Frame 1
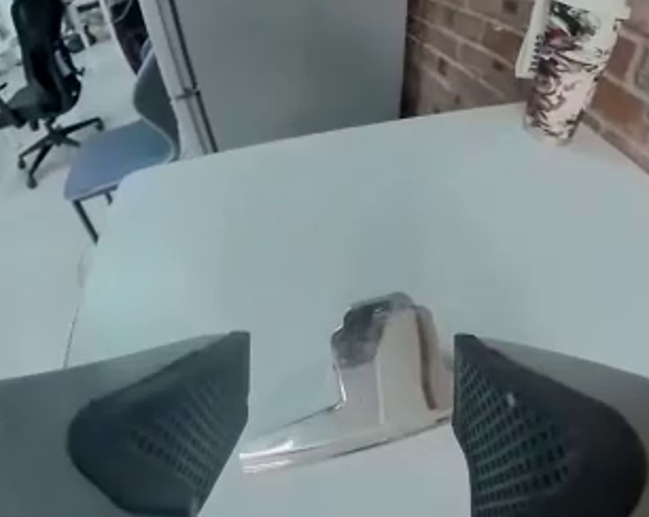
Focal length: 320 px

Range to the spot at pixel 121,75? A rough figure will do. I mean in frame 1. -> 234 centimeters
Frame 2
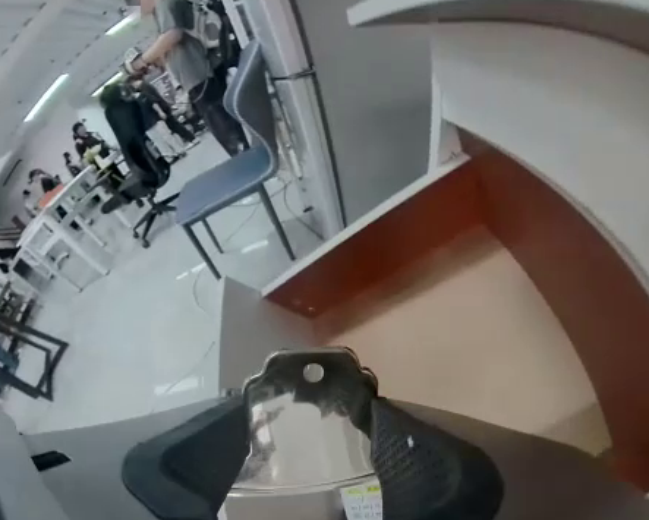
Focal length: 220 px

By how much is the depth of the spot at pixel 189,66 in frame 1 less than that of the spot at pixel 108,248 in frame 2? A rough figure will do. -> 119 centimeters
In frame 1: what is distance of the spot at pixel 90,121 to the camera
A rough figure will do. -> 172 centimeters
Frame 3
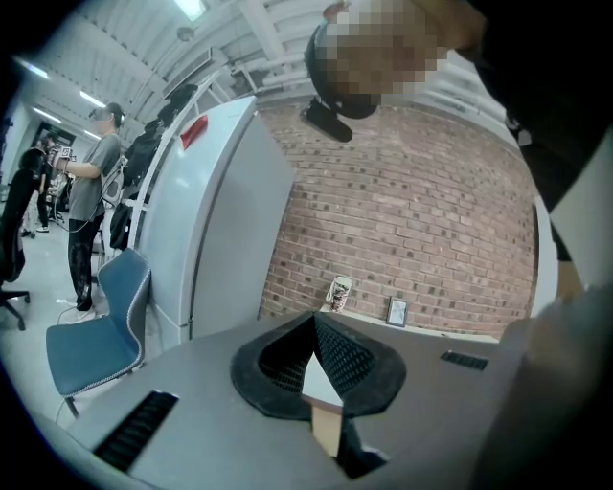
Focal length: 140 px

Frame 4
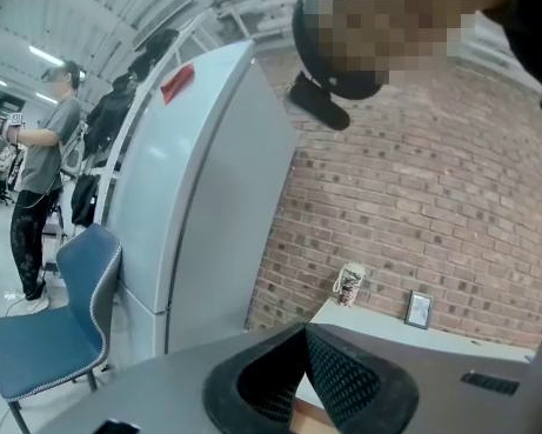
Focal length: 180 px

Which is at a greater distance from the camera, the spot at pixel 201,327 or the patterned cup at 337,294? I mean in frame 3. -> The patterned cup at 337,294
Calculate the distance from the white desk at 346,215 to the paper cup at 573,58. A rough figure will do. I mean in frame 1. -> 27 centimeters
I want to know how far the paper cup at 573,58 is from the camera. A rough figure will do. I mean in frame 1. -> 22 centimeters
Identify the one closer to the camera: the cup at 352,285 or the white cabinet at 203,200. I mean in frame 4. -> The white cabinet
